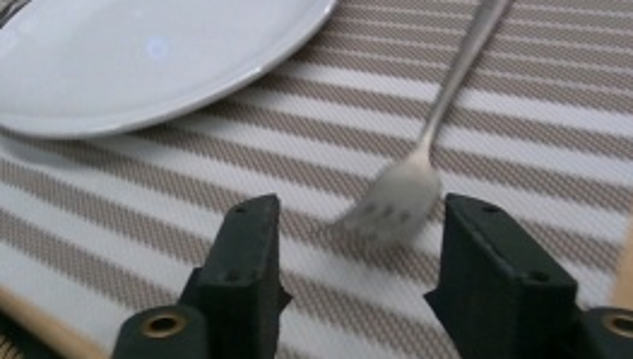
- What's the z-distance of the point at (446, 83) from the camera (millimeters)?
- 212 mm
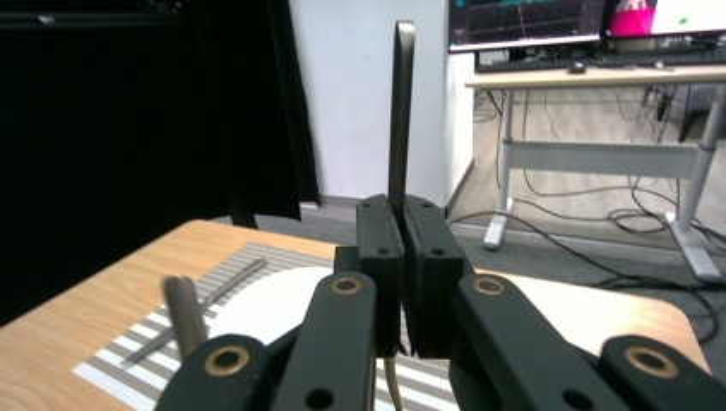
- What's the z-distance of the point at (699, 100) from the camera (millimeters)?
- 2610 mm
